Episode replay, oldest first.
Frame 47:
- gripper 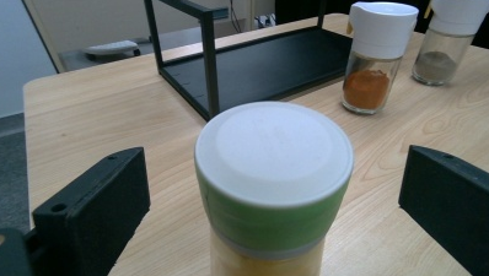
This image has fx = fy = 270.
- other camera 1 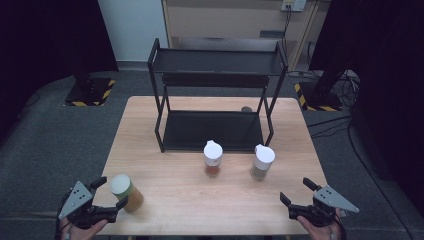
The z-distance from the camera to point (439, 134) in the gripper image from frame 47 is 33.9 centimetres.
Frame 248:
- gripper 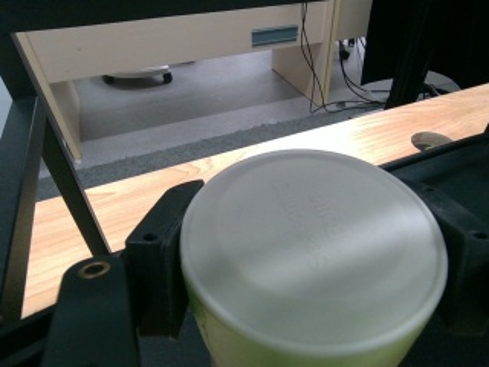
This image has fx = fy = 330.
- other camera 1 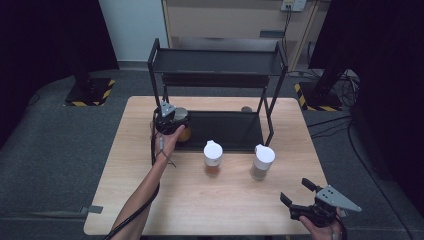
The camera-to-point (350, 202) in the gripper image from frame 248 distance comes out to 8.1 centimetres.
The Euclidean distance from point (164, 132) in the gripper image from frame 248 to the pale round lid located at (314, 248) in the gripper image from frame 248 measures 168.0 centimetres.
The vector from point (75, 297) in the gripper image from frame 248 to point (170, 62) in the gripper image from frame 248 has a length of 151.1 centimetres.
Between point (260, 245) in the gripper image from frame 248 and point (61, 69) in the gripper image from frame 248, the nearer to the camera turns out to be point (260, 245) in the gripper image from frame 248.
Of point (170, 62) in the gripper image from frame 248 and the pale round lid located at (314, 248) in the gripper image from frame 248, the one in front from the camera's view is the pale round lid located at (314, 248) in the gripper image from frame 248.
